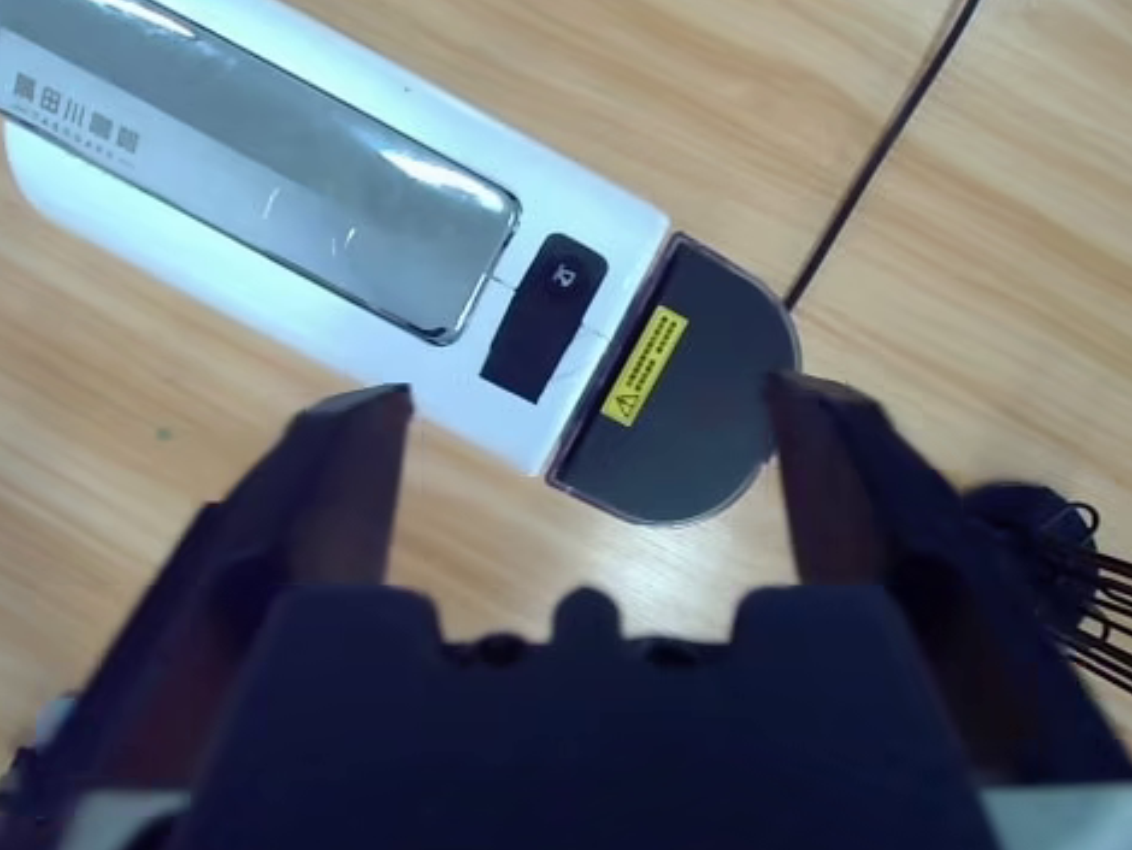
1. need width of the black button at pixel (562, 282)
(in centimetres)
approximately 2.0 cm
